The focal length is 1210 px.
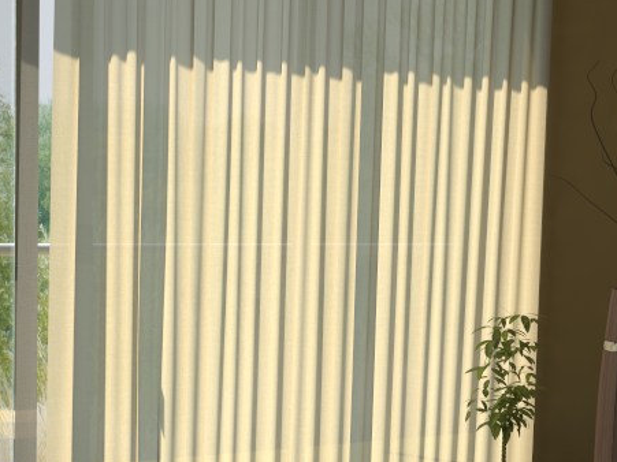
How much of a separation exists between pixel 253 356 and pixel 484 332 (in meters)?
0.86

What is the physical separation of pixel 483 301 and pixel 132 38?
4.90 ft

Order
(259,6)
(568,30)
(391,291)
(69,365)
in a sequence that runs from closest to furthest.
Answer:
(69,365) < (259,6) < (391,291) < (568,30)

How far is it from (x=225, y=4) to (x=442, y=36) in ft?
2.56

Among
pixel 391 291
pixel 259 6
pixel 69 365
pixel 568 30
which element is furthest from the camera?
pixel 568 30

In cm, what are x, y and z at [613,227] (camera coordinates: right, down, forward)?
(112, -1, 446)

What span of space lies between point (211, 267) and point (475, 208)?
0.97 metres

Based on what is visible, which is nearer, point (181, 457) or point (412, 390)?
point (181, 457)

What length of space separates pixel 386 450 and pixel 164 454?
0.78 m

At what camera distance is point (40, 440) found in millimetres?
3745

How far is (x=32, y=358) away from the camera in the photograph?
369cm

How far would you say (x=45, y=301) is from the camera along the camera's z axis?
3733 mm

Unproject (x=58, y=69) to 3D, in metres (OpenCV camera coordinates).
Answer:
(-0.71, -0.46, 3.48)

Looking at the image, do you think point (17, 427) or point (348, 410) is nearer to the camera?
point (17, 427)

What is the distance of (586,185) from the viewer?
440 centimetres

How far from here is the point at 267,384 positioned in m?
3.81

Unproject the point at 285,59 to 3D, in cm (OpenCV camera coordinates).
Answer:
(-7, -53, 381)

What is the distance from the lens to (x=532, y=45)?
4206mm

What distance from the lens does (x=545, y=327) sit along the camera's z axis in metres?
4.34

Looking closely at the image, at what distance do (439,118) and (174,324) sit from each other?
114cm

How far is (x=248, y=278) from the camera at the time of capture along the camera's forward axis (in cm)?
376

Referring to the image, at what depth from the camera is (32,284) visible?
3.67 m
